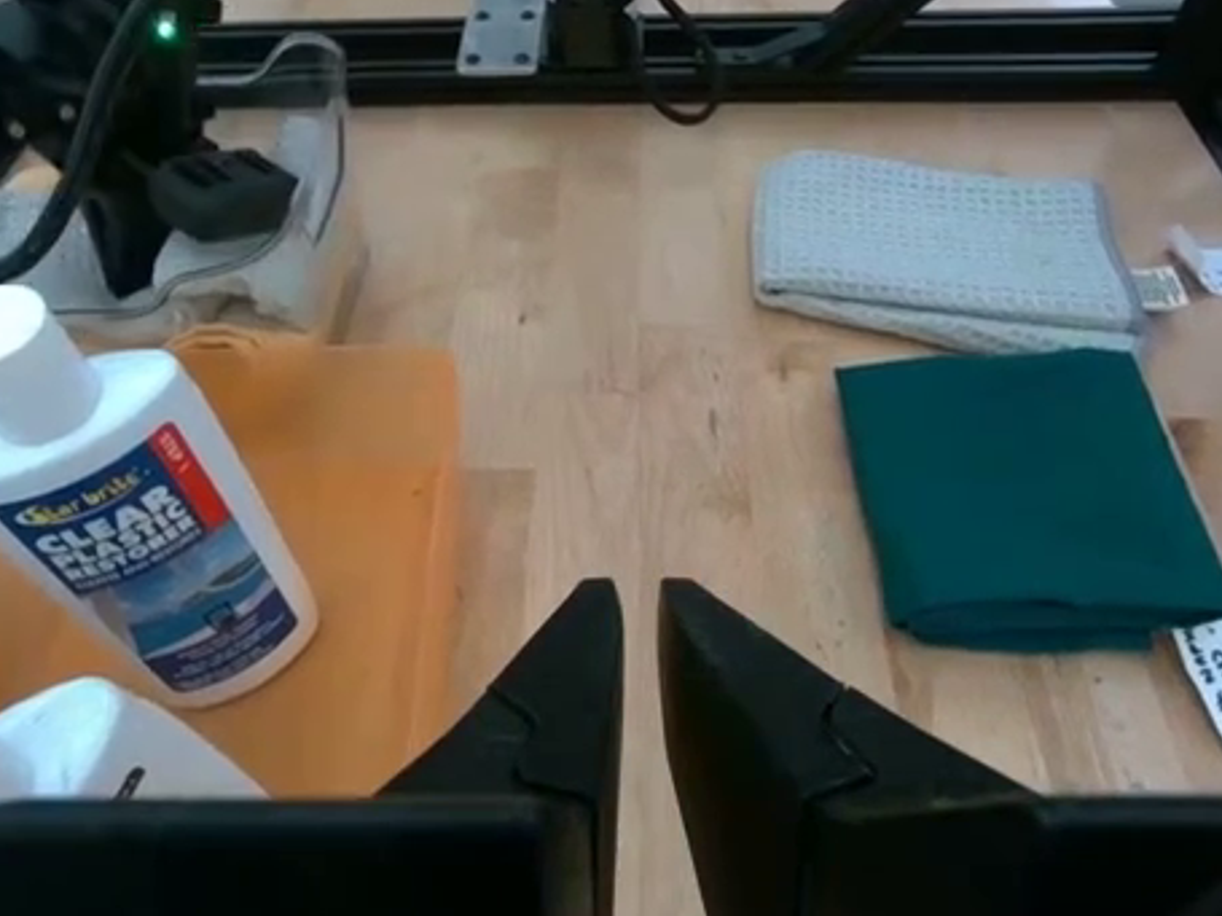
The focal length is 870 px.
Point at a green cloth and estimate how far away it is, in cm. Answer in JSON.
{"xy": [1043, 549], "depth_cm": 31.5}
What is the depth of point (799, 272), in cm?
41.6
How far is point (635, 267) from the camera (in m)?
0.452
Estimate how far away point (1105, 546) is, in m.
0.313
